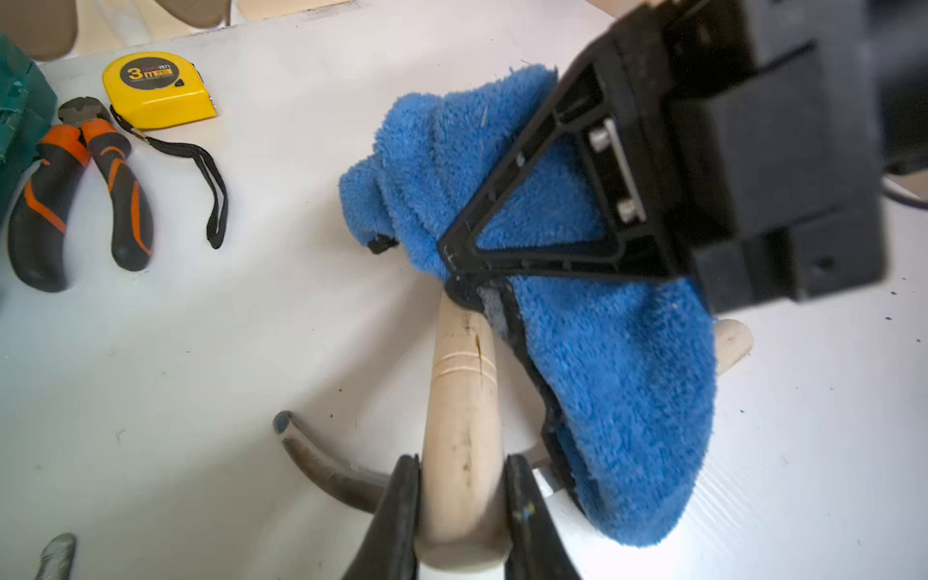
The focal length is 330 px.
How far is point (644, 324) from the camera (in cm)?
11.4
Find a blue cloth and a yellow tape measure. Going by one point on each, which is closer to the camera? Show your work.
Blue cloth: at (620, 341), depth ≈ 11.9 cm
Yellow tape measure: at (152, 85), depth ≈ 23.1 cm
Compare the depths: 11.9 < 23.1
Answer: blue cloth
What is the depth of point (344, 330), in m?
0.19
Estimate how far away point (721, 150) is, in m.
0.06
